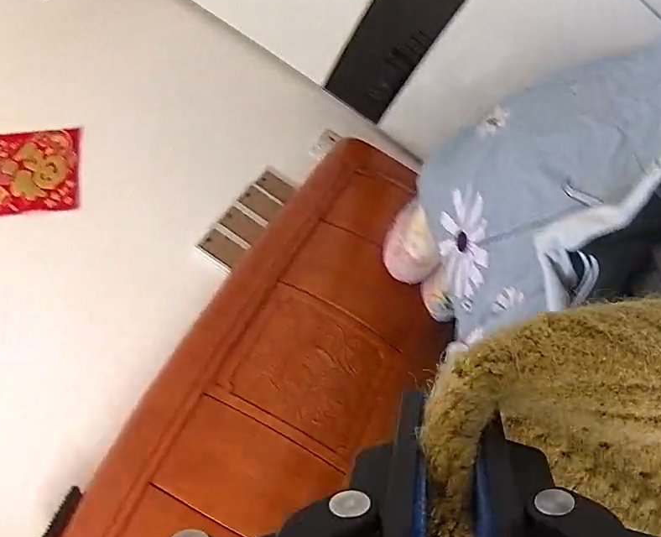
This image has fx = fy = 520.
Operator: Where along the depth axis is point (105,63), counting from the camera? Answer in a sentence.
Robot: Along the camera's viewing axis, point (105,63) is 1.74 m out.
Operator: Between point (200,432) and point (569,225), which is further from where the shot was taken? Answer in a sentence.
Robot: From the camera's viewpoint, the farther of point (569,225) and point (200,432) is point (200,432).
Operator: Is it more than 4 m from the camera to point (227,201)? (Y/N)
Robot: N
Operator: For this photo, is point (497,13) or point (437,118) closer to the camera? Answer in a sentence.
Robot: Comparing point (497,13) and point (437,118), the smaller distance from the camera belongs to point (497,13).
